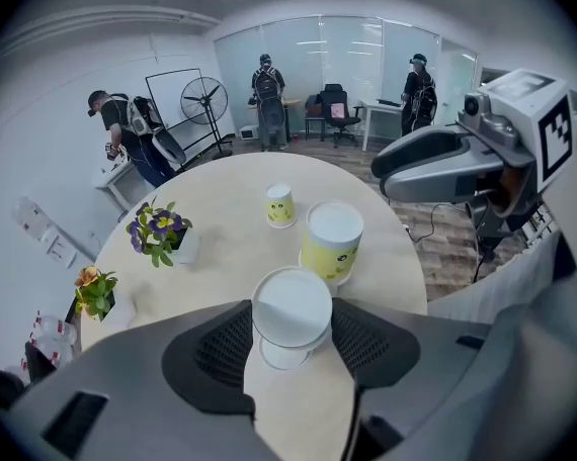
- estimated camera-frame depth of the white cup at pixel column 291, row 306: 90 mm
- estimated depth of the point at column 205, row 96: 1767 mm
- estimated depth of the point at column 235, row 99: 2609 mm
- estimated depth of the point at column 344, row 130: 2473 mm
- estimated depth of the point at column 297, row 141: 2642 mm
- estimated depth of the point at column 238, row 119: 2942 mm
